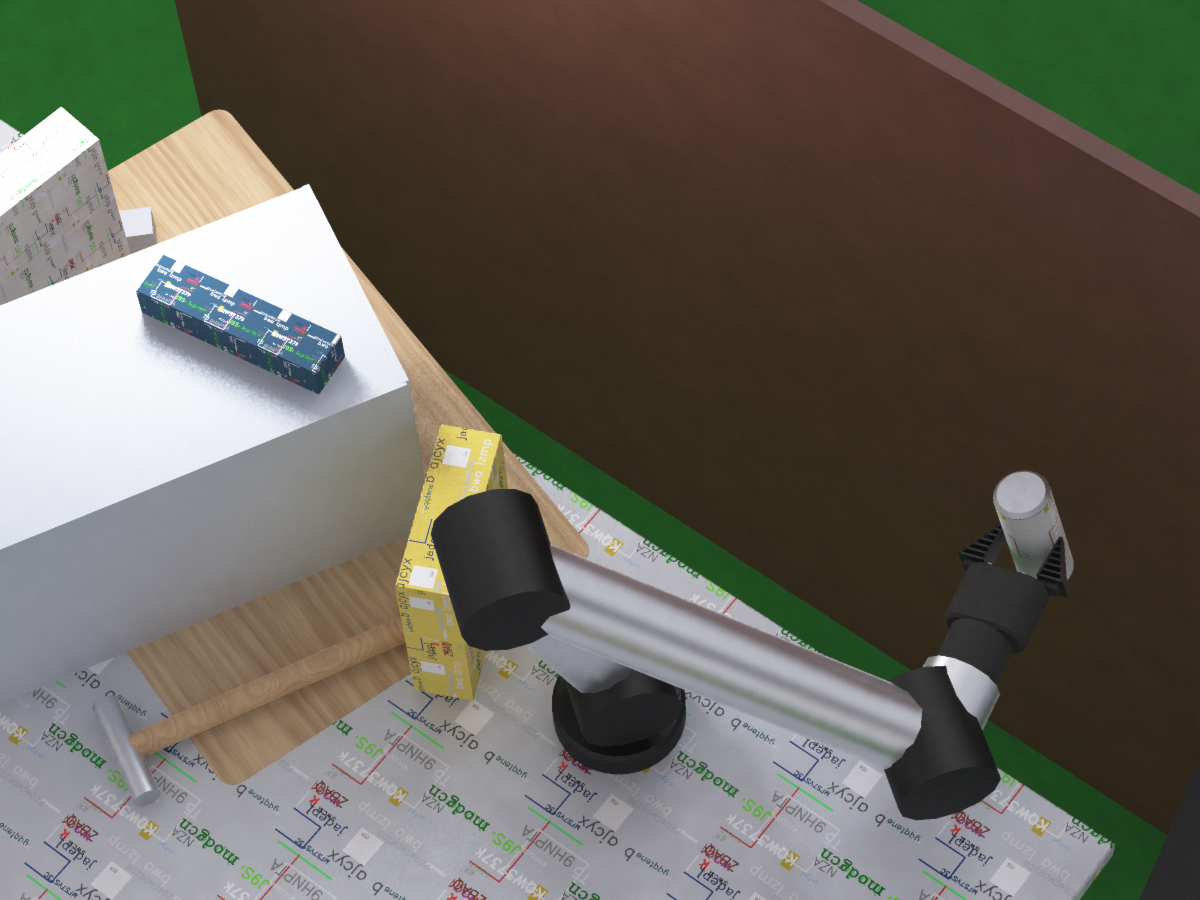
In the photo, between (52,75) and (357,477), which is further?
(52,75)

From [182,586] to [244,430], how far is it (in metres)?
0.212

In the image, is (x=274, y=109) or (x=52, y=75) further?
(x=52, y=75)

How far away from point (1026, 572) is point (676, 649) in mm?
407

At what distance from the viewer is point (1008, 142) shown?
306.9 centimetres

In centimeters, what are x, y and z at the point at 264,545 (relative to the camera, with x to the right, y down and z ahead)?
(-31.9, 9.1, 322.5)

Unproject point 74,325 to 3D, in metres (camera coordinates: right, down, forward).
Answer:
(-0.489, -0.116, 3.152)

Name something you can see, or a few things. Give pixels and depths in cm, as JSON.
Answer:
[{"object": "box", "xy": [241, 324], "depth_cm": 310.1}, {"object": "hammer", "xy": [227, 706], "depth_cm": 321.3}]

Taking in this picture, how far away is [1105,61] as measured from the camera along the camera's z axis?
4.491 meters

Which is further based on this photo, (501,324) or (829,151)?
(501,324)

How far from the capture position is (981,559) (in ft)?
10.257

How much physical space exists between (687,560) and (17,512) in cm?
125.3

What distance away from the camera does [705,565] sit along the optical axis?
13.537ft

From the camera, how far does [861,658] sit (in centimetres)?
405.4

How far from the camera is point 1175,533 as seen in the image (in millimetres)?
3395

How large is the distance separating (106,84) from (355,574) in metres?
1.432

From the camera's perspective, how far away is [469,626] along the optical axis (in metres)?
2.874

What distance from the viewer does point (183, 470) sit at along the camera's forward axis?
10.063 feet
